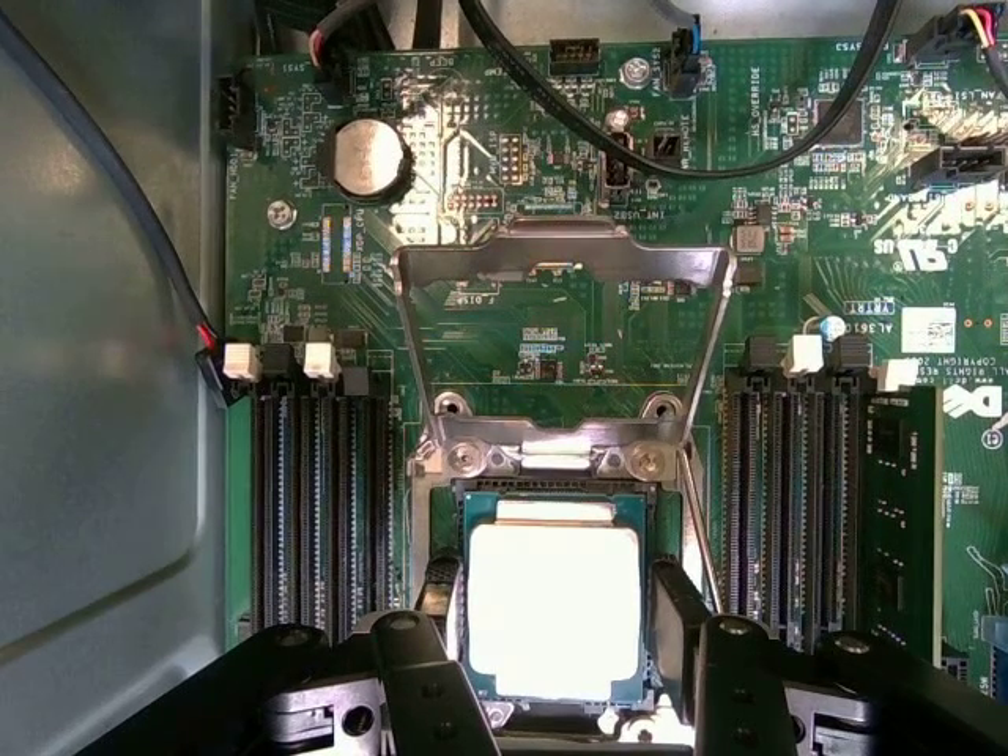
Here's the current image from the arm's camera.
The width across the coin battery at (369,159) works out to 2.1 cm.
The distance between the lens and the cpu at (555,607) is 15.2 cm.
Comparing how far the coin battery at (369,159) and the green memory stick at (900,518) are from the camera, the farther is the coin battery.
